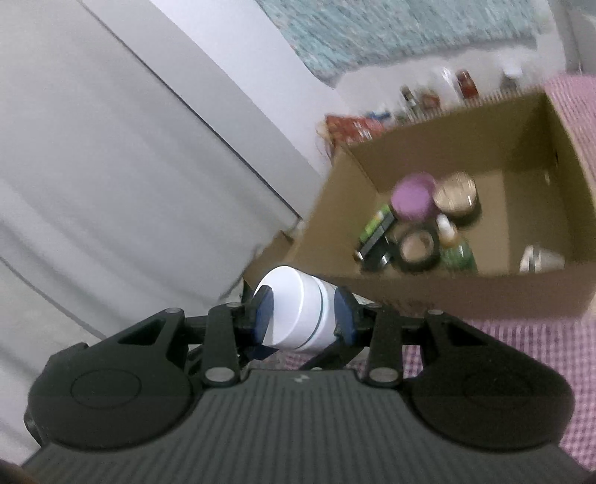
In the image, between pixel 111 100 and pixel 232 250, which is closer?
pixel 111 100

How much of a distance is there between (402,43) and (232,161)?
3.395 ft

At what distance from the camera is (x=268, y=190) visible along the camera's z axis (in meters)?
1.407

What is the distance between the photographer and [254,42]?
3.412 ft

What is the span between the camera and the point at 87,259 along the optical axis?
81.2cm

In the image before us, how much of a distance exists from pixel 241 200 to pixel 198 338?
1.275m

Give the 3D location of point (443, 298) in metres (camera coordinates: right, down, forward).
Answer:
(0.116, 0.057, 0.202)

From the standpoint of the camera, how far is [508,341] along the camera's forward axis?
0.201m

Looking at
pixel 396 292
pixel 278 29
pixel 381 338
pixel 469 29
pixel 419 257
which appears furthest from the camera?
pixel 278 29

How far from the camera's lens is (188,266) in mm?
1124

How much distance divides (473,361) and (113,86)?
136.7 cm

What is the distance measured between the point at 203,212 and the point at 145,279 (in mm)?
401

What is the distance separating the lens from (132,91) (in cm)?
93.2

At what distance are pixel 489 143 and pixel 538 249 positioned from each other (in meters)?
0.145

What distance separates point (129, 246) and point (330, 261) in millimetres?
944

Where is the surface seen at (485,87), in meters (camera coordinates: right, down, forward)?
(0.954, -0.744, 1.060)

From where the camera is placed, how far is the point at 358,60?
1223 millimetres

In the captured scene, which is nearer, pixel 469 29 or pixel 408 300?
pixel 408 300

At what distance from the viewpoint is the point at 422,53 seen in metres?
1.051

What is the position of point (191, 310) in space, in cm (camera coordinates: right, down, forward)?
(-49.9, 36.2, 111.4)

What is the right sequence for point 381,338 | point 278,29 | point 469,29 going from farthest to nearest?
point 278,29 → point 469,29 → point 381,338

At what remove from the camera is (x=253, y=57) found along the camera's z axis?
1.023 m

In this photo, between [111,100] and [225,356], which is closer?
[225,356]
